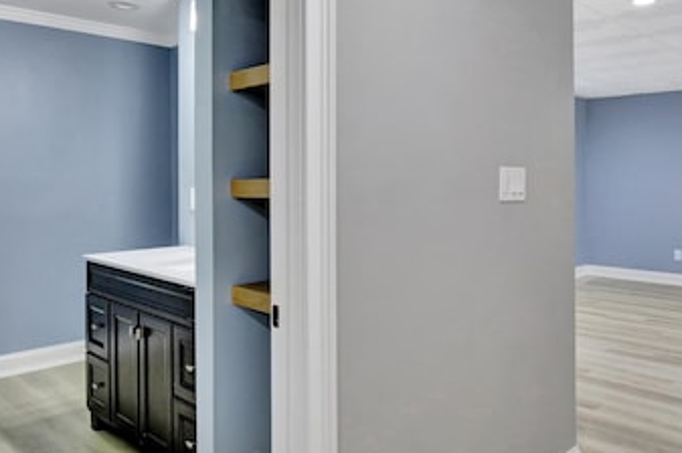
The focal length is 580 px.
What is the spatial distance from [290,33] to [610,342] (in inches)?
173

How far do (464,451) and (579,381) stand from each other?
2.28 m

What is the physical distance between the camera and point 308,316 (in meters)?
1.54

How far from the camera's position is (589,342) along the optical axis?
4.87 meters

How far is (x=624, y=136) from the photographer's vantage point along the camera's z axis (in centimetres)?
769

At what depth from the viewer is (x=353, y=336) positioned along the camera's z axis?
165 cm

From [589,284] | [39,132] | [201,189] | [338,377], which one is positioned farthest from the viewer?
[589,284]

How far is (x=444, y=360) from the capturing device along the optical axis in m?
1.94

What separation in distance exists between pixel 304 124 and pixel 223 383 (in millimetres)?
1169

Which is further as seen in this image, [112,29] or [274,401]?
[112,29]

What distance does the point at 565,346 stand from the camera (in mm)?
2535

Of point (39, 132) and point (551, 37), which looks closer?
point (551, 37)

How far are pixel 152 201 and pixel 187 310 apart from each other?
108 inches

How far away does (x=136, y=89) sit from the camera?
4.84 m

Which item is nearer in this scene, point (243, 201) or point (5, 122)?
point (243, 201)

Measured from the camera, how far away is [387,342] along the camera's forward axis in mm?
1748

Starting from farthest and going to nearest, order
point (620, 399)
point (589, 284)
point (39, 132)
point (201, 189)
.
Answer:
point (589, 284) → point (39, 132) → point (620, 399) → point (201, 189)

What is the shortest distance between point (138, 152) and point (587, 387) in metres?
3.86

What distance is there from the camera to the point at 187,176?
3.95 m

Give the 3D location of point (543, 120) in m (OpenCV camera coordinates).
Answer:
(0.84, -0.44, 2.31)

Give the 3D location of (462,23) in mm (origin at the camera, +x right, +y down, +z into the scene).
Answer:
(420, -701, 1898)

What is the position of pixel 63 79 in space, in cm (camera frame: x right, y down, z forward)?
(-210, -113, 445)

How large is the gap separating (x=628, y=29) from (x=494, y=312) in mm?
3161
